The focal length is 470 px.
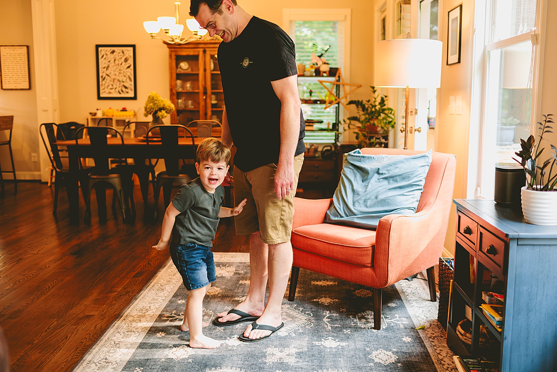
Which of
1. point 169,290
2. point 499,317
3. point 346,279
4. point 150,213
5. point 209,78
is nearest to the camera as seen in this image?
point 499,317

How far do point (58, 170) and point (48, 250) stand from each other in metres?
1.42

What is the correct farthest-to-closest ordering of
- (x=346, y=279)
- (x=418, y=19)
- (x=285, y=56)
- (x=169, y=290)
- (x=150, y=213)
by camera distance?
(x=150, y=213) > (x=418, y=19) > (x=169, y=290) > (x=346, y=279) > (x=285, y=56)

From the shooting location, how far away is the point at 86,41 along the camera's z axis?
6.83 meters

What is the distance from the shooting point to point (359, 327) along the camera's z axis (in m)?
2.31

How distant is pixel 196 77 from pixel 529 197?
5657 millimetres

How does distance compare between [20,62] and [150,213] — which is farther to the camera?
[20,62]

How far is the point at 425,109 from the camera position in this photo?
4002 mm

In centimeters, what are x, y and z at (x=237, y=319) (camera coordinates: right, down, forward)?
(-20, 66, 234)

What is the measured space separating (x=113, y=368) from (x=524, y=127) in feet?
6.88

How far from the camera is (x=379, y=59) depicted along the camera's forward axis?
2999mm

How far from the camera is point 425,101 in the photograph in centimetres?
400

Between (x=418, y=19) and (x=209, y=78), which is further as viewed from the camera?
(x=209, y=78)

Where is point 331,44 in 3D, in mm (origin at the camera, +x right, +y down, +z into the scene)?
(742, -1984, 6616)

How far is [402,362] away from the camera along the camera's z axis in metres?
1.97

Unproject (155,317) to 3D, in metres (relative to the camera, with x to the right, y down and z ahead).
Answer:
(-0.63, 0.67, 2.41)

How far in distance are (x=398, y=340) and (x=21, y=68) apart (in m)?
6.73

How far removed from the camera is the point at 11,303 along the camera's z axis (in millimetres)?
2614

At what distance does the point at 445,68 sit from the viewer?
3217mm

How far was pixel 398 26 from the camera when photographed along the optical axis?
4.89 meters

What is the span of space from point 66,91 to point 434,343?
6.47m

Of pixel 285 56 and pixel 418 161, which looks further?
pixel 418 161

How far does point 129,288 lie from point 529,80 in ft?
7.90
